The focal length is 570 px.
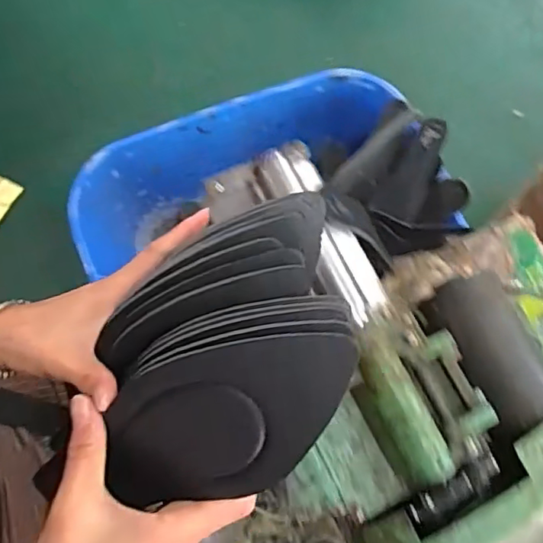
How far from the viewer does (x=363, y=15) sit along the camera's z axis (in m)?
1.700

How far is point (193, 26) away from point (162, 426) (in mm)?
1749

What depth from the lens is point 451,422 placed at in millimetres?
474

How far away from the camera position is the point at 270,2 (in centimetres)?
177.6

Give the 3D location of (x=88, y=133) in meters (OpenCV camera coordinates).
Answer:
(-0.517, -0.389, 1.609)

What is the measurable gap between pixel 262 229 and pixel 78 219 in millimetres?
679

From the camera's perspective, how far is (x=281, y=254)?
0.308 m

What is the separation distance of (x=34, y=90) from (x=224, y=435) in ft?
5.254

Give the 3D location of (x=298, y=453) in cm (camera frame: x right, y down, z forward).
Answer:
(1.3, 9.1, 28.3)

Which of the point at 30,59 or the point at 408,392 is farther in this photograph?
the point at 30,59

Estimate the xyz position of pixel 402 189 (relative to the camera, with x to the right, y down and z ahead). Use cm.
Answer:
(20.9, -13.1, 90.9)

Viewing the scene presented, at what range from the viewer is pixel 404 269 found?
0.768 meters

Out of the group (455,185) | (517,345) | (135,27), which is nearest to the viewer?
(517,345)

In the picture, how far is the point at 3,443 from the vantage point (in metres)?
0.488

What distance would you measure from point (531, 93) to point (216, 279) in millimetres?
1585

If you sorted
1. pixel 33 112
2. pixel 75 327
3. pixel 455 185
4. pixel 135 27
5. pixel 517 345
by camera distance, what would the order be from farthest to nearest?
pixel 135 27 → pixel 33 112 → pixel 455 185 → pixel 517 345 → pixel 75 327

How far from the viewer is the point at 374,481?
48.7 centimetres

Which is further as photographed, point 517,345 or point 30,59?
point 30,59

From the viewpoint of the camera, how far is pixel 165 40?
1.785 m

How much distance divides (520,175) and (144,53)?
3.815 feet

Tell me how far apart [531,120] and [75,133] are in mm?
1263

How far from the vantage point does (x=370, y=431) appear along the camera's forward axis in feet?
1.594
